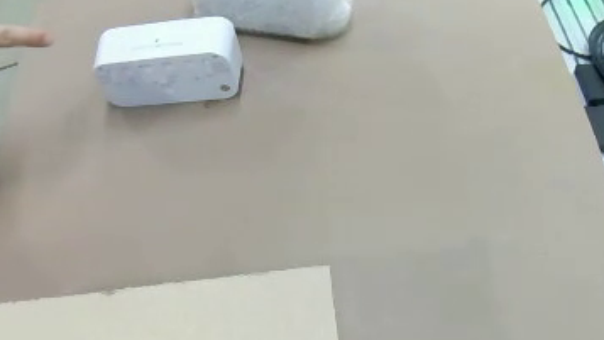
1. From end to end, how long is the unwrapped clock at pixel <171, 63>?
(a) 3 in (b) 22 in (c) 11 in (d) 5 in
(d)
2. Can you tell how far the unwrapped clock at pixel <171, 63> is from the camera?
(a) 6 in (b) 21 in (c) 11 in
(b)
